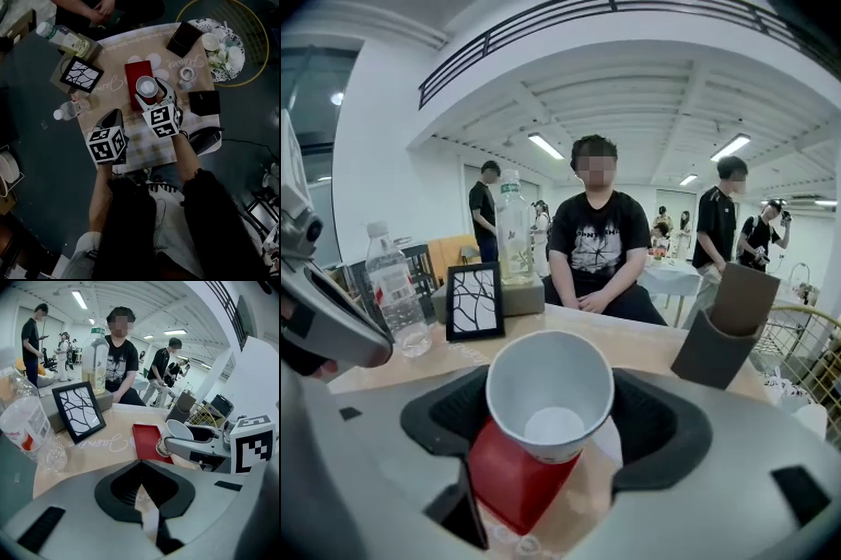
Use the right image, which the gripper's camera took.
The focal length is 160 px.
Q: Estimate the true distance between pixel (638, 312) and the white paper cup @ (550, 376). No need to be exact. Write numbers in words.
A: five hundred fifty-five millimetres
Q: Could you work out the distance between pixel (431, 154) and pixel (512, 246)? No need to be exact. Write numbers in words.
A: three thousand three hundred eighty-four millimetres
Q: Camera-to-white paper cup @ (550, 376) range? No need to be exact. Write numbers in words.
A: one hundred nineteen millimetres
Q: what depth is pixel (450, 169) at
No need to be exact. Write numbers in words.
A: two thousand three hundred fifty-one millimetres
